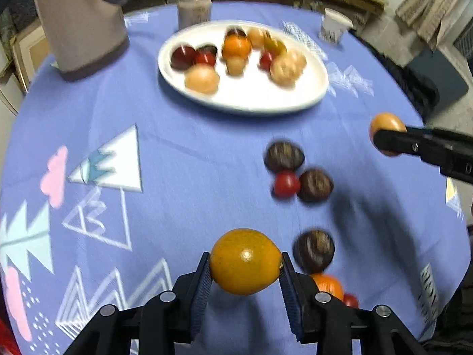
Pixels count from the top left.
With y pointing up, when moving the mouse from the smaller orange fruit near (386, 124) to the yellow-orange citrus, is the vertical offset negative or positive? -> Negative.
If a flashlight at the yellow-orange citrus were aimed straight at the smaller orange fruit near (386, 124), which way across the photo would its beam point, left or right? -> Right.
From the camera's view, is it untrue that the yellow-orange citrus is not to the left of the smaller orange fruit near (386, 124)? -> Yes.
